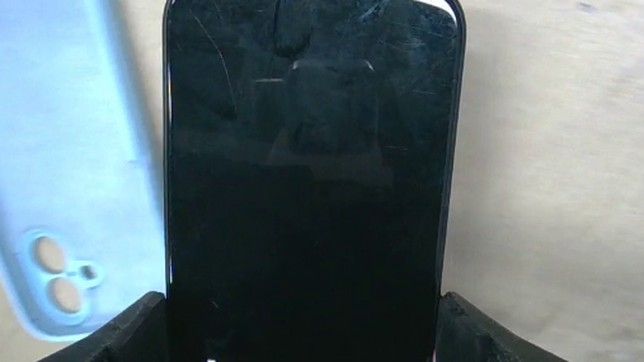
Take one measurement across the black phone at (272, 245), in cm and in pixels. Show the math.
Real size ≈ 6.9 cm
Endpoints: (166, 241), (442, 253)
Size in pixels = √((442 - 166)² + (253 - 241)²) = 276 px
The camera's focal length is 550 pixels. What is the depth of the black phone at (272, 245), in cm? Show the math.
Distance from the camera = focal length · real size / size in pixels = 550 · 6.9 / 276 = 13.8 cm
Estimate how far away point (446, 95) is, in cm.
12.9
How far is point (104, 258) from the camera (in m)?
0.21
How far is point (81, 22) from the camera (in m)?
0.18
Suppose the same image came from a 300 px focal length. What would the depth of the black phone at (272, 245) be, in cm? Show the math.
Distance from the camera = focal length · real size / size in pixels = 300 · 6.9 / 276 = 7.5 cm
